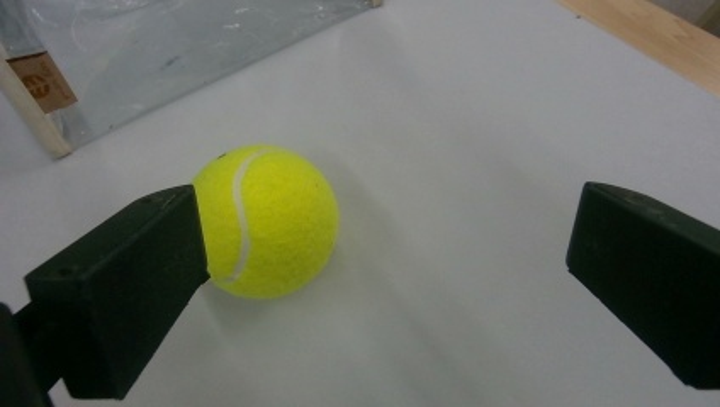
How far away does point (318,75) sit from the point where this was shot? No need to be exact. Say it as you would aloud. twenty-five centimetres
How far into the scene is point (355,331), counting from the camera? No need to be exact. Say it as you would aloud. seventeen centimetres
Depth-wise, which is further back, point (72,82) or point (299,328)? point (72,82)
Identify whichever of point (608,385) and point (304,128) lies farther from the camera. point (304,128)
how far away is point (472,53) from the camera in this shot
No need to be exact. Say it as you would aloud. twenty-six centimetres
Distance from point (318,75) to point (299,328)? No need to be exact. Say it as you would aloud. seventeen centimetres
